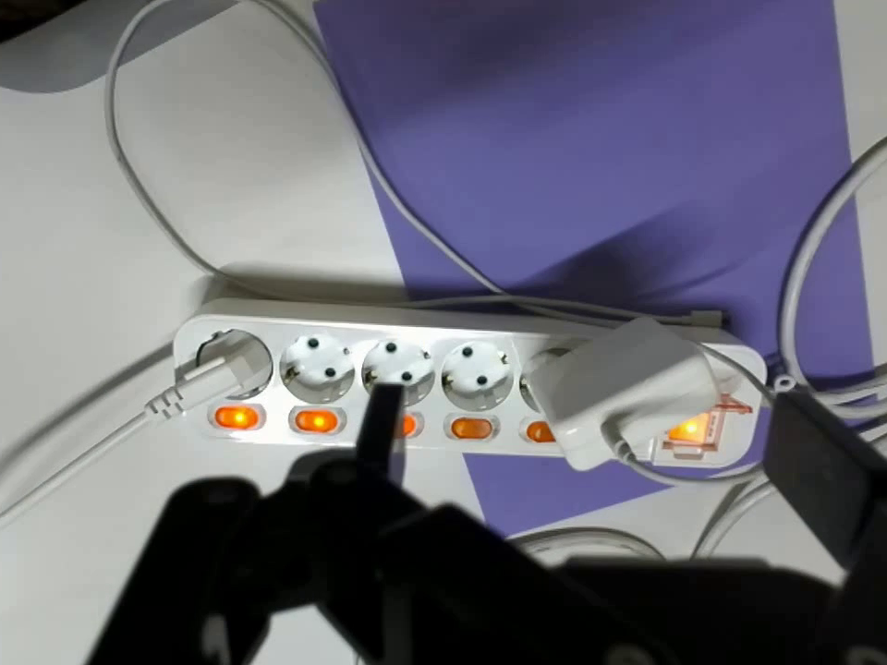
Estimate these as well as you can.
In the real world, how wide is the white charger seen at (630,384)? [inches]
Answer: roughly 2.8 in
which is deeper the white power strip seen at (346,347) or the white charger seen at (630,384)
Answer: the white power strip
